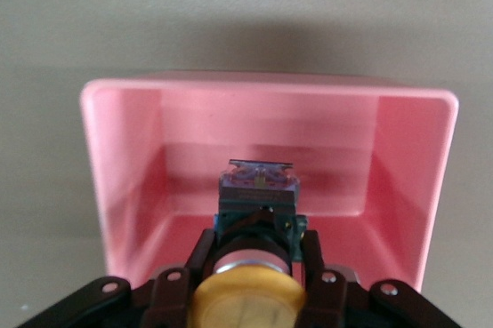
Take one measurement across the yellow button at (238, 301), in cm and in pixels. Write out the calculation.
Actual size ≈ 3.4 cm
Endpoints: (192, 301), (303, 301)
Size in the image = 303 − 192 = 111 px
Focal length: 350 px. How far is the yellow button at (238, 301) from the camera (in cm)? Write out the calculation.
Distance = focal length × actual size ÷ size in the image = 350 × 3.4 ÷ 111 = 10.7 cm
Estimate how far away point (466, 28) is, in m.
0.202
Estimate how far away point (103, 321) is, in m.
0.100
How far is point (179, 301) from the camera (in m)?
0.102
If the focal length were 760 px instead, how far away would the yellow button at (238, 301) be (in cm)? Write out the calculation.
Distance = focal length × actual size ÷ size in the image = 760 × 3.4 ÷ 111 = 23.3 cm
